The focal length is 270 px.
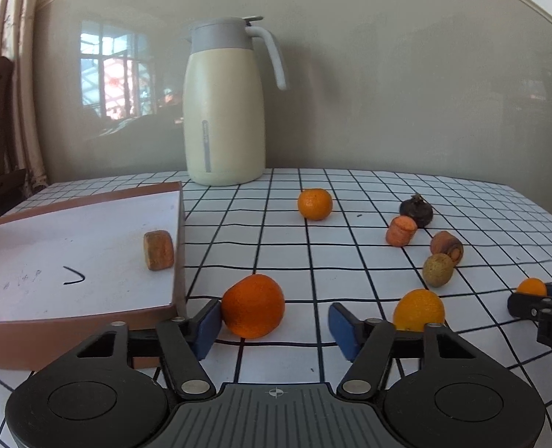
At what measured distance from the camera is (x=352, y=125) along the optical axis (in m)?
0.51

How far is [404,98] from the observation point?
472 millimetres

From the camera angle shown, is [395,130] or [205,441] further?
[395,130]

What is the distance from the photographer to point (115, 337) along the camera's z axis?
0.08 meters

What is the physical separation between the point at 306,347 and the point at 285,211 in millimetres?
200

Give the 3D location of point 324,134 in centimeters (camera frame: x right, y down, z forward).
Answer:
(9.5, -17.8, 51.6)

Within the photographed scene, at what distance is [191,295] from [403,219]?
8.23 inches

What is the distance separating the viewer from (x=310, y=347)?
0.15 metres

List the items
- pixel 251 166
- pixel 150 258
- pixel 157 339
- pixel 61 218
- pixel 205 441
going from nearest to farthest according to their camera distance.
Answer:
pixel 205 441 < pixel 157 339 < pixel 150 258 < pixel 61 218 < pixel 251 166

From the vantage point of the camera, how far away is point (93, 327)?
111 mm

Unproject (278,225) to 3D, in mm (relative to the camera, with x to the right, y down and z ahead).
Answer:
(2, 2, 299)

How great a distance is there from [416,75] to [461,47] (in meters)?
0.15

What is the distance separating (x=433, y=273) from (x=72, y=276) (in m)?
0.32

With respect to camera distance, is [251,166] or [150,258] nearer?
[150,258]

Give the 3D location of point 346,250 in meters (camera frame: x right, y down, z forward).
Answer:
(0.066, 0.025, 0.252)

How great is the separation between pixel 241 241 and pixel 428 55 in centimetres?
53.4

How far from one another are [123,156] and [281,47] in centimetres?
41.3

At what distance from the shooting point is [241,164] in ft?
1.36

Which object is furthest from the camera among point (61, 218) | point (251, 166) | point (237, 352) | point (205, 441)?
point (251, 166)

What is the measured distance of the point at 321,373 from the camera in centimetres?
13.4

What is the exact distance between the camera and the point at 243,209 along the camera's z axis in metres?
0.34

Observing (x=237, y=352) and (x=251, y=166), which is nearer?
(x=237, y=352)

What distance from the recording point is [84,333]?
0.360 ft
